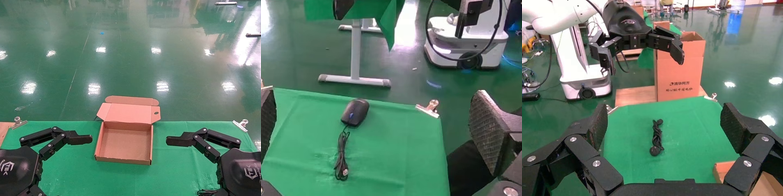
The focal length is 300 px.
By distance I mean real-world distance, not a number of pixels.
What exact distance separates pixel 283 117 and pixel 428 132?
40.9 centimetres

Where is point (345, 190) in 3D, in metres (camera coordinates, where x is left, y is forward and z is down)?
(0.105, 0.675, 0.204)

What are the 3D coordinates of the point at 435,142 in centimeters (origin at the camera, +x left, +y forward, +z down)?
(-11.4, 84.0, 11.7)

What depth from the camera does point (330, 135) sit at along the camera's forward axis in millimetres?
801

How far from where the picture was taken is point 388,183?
27.85 inches

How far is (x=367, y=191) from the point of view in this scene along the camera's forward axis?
0.680m

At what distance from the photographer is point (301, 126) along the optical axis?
2.668 feet

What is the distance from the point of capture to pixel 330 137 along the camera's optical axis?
0.795m

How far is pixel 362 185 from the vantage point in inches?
27.22

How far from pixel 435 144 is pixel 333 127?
10.88 inches

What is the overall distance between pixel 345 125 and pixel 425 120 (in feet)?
0.770

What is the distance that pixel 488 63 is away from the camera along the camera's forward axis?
2497 mm

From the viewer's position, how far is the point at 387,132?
33.23 inches

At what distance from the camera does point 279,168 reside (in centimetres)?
69.3

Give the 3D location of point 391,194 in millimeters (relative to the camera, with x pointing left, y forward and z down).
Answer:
(2, 686, 212)
